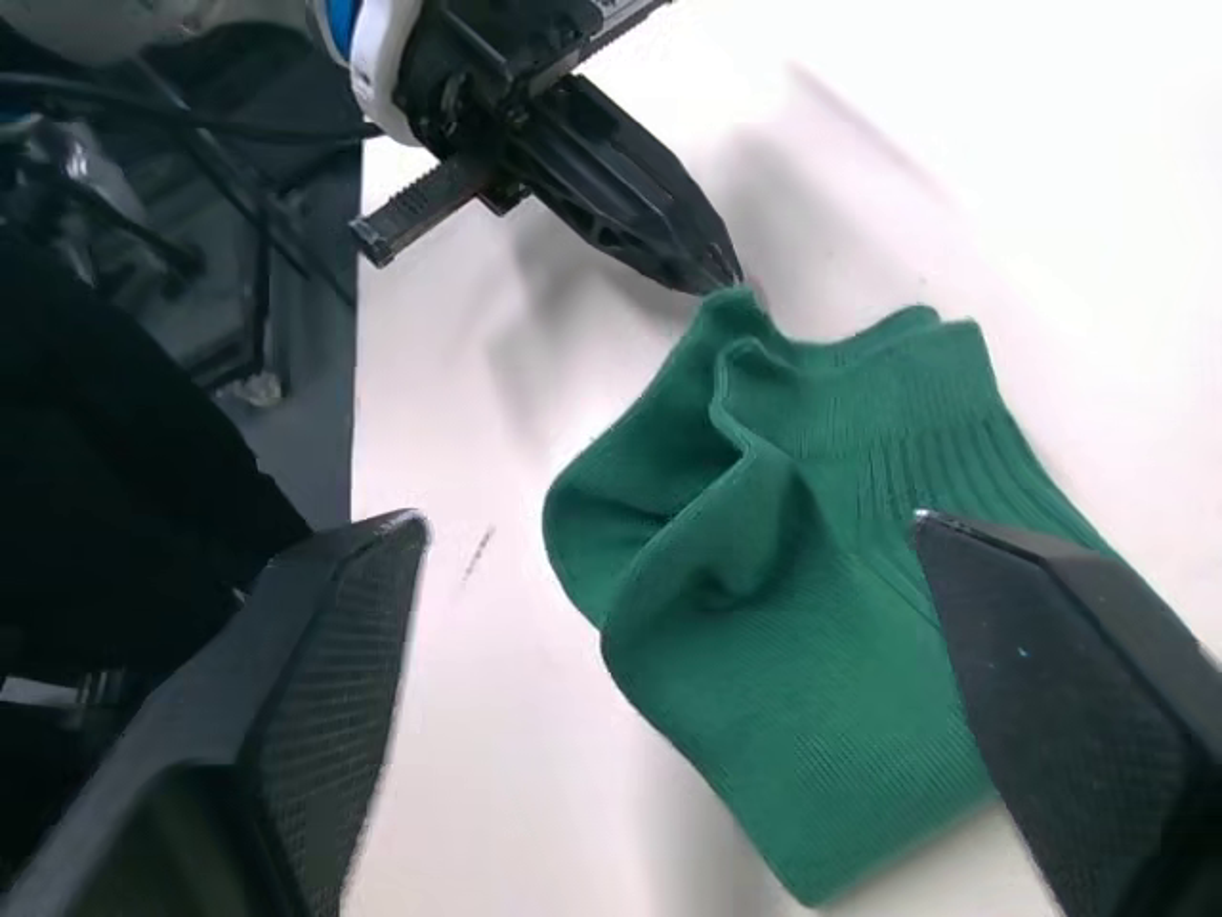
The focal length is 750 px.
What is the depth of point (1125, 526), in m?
0.16
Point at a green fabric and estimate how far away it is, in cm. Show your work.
Position in the image: (821, 629)
Edge pixels: (623, 691), (1023, 437)
Apparent size = √((1023 − 623)² + (691 − 437)²) = 474 px
Physical size ≈ 10.5 cm
Depth = focal length × physical size / apparent size = 750 × 10.5 / 474 = 16.6 cm
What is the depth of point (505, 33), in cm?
19.3
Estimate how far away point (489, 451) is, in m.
0.26
